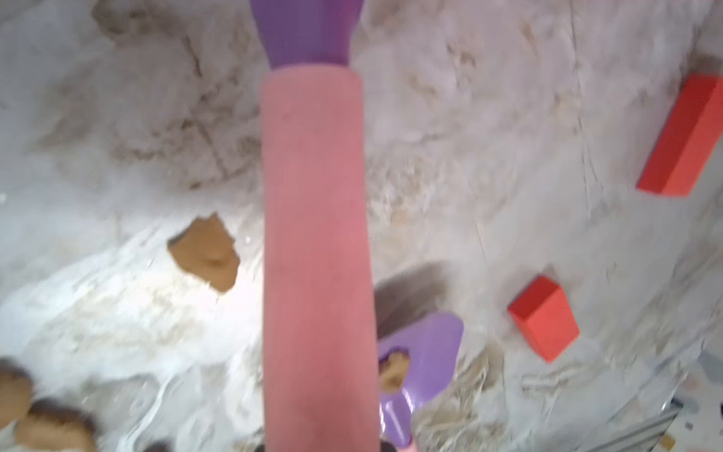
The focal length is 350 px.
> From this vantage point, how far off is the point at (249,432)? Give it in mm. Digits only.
174
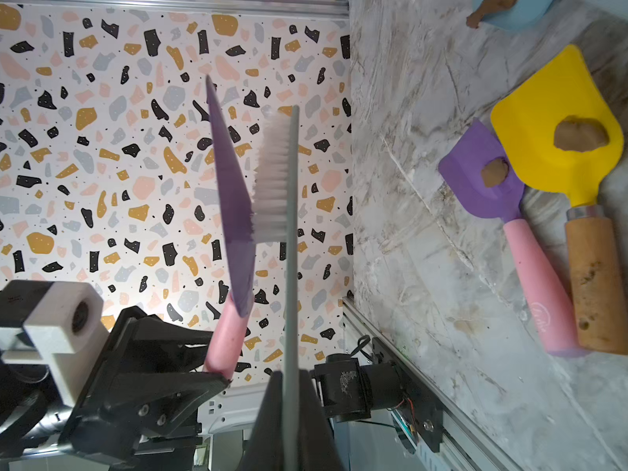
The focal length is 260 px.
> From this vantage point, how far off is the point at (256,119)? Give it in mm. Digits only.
690
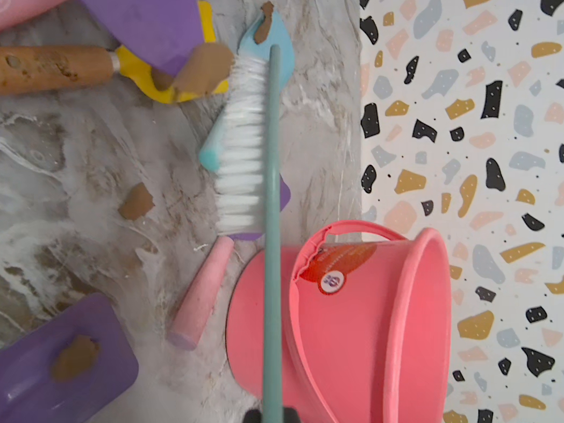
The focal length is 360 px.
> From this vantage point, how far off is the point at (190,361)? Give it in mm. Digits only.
325
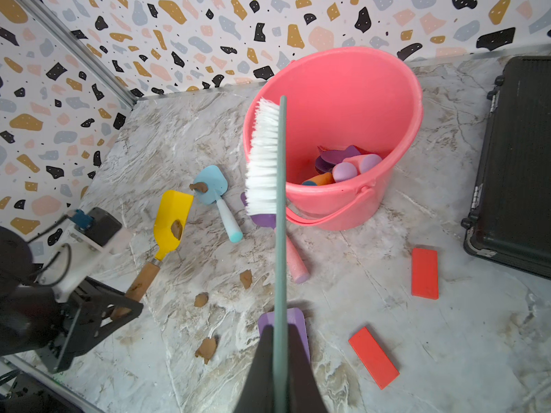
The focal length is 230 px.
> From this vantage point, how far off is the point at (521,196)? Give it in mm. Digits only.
270
